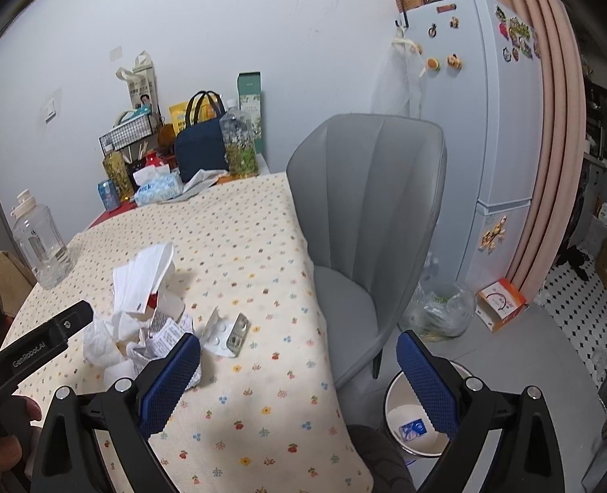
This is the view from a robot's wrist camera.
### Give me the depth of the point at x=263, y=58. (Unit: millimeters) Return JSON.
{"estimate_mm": 820}

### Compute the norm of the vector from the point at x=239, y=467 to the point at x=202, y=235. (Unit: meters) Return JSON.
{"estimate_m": 0.370}

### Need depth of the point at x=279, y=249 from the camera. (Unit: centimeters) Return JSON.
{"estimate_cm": 35.3}

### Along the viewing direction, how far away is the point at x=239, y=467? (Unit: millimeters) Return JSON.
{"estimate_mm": 123}

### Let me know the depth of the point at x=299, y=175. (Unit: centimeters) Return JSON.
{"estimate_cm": 70.5}

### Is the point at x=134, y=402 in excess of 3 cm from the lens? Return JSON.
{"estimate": true}

